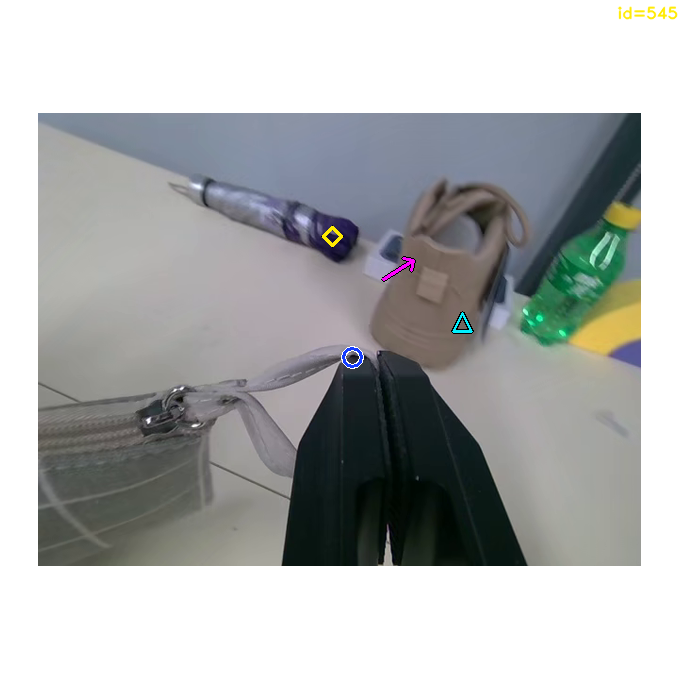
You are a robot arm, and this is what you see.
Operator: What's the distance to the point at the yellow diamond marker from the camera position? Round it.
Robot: 0.46 meters.
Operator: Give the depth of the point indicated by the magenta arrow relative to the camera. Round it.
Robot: 0.31 meters.
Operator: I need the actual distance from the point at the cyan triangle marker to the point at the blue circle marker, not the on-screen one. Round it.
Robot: 0.26 meters.
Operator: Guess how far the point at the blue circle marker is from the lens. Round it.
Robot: 0.09 meters.
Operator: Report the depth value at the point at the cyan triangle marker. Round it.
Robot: 0.33 meters.
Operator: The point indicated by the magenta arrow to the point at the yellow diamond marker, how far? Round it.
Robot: 0.18 meters.
